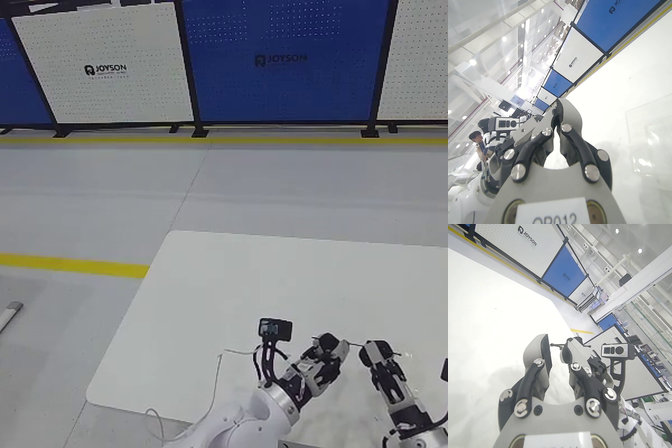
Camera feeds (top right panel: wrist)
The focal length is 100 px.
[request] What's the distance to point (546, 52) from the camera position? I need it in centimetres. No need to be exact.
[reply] 692 centimetres.
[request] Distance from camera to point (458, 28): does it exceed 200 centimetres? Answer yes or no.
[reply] Yes.
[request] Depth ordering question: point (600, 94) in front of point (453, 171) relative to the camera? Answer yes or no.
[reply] Yes.
